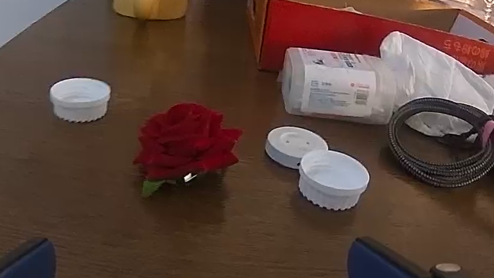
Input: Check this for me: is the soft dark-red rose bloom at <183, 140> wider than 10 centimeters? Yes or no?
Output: no
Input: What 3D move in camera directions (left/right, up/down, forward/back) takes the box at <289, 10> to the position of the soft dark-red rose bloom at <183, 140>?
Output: left by 8.8 centimeters, down by 11.2 centimeters, back by 15.8 centimeters
